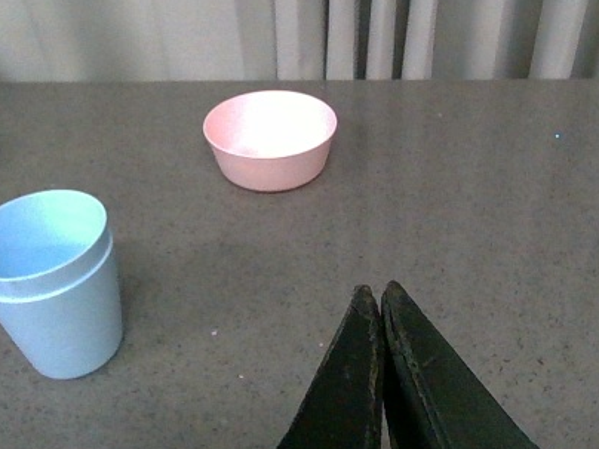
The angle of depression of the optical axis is 39 deg.
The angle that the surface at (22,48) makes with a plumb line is 4 deg.
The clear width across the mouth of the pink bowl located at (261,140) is 114 millimetres.
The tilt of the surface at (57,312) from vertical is 7 deg.
